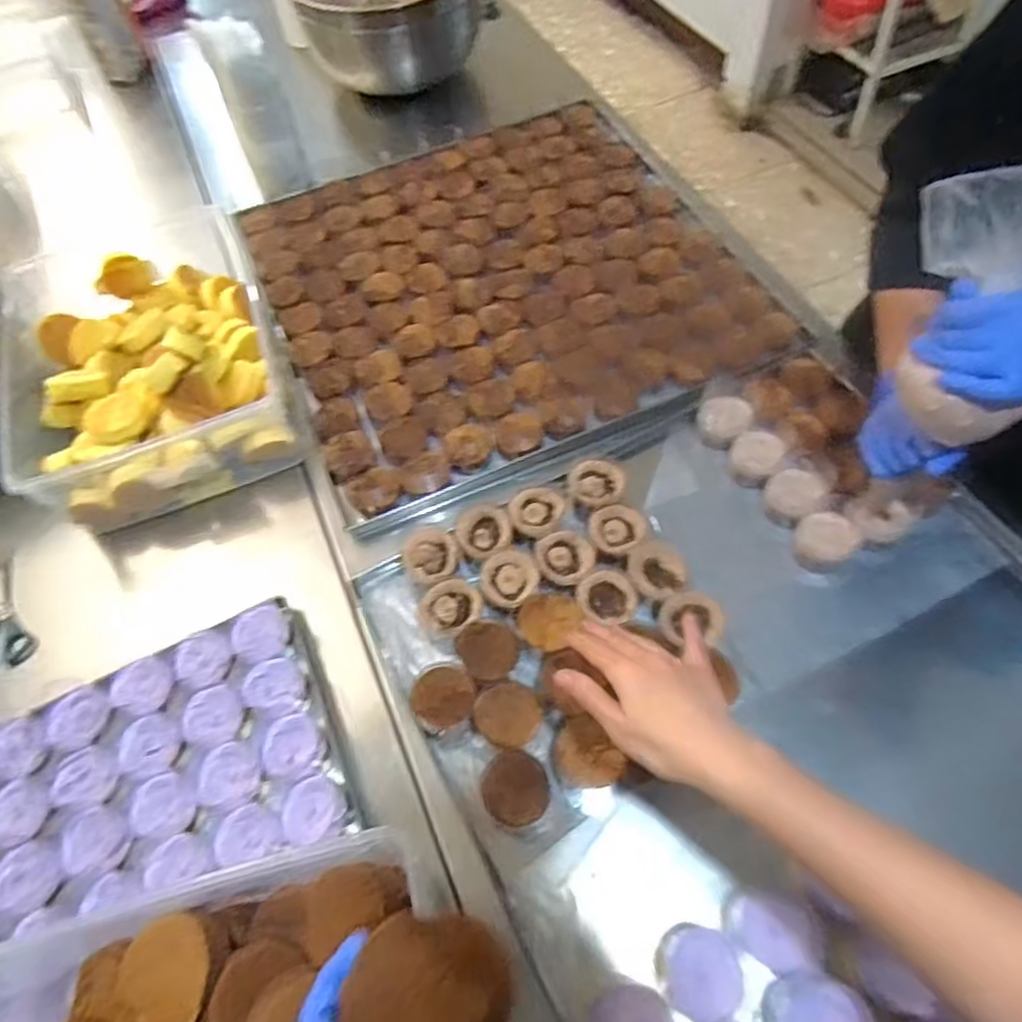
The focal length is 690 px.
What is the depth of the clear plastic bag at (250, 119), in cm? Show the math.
Edge pixels: (220, 15), (296, 193)
Real span ~ 27.3 cm
Span in pixels = sqrt((296 - 220)**2 + (193 - 15)**2) = 194 px
Distance = focal length * real span / span in pixels = 690 * 27.3 / 194 = 97.1 cm
